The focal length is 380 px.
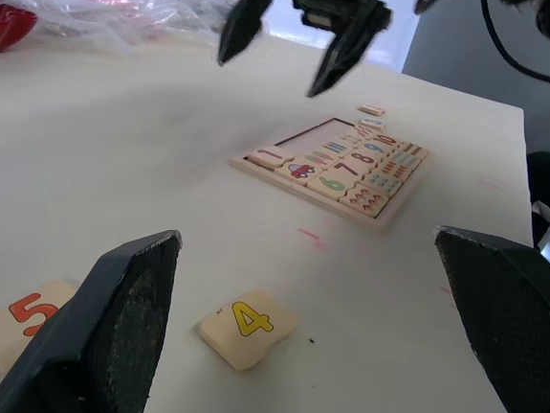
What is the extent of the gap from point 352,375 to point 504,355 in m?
0.08

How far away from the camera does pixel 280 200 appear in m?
0.26

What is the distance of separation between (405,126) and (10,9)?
0.48m

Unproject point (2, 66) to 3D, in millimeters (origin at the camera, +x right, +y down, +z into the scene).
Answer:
(-296, -152, 403)

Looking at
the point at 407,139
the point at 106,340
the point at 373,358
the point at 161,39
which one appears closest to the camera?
the point at 106,340

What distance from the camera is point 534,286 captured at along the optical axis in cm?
6.6

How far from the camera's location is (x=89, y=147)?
0.894ft

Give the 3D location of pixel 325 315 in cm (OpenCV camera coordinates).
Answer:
(2.3, 5.0, 17.3)

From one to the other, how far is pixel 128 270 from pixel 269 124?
0.33 metres

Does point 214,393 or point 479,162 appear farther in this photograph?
point 479,162

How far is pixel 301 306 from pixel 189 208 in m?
0.09

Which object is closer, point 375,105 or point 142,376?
point 142,376

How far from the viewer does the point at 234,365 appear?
14.1cm

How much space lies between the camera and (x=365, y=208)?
0.26 meters

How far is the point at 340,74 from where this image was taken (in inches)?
10.59

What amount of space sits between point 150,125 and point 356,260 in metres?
0.22

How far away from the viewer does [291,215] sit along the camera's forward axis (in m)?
0.24

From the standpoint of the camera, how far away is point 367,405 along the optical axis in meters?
0.14

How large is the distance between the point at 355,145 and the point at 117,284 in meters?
0.33

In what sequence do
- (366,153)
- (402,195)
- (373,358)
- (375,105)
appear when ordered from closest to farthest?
(373,358) < (402,195) < (366,153) < (375,105)

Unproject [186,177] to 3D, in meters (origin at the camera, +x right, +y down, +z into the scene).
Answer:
(-0.061, -0.020, 0.259)

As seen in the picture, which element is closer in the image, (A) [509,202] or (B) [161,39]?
(A) [509,202]

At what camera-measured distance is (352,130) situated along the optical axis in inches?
16.06
